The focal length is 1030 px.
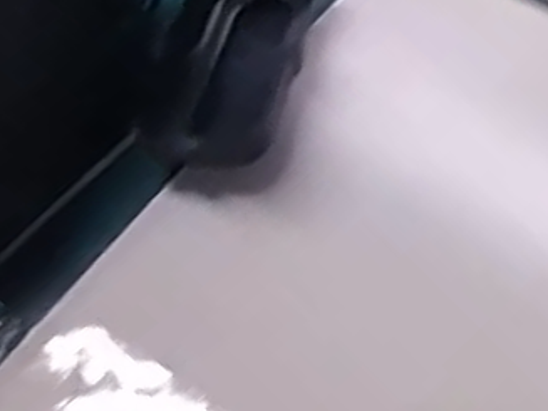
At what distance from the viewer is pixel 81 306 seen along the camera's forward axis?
15.66 inches

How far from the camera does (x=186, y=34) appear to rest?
440 millimetres

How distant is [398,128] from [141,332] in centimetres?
12.4

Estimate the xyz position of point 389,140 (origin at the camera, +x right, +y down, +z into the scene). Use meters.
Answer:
(0.046, -0.026, 0.414)

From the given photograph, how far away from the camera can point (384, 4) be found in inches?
17.56

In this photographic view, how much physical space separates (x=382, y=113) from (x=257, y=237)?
0.070 meters

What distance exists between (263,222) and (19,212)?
89 millimetres

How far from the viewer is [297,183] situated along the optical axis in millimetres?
414

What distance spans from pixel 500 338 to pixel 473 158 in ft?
0.243

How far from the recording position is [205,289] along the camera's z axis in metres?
0.405

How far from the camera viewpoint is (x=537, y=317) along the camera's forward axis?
1.243 ft

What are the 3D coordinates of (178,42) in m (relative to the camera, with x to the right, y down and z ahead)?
(-0.037, -0.066, 0.437)

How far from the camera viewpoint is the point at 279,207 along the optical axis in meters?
0.413

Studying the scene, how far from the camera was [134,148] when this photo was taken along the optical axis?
429mm

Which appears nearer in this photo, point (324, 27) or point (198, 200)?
point (198, 200)

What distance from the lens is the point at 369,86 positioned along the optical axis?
1.396ft

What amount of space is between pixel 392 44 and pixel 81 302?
158 mm

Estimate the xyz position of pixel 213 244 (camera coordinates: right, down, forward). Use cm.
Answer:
(-2.2, 1.5, 40.9)

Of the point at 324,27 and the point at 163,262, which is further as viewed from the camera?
the point at 324,27
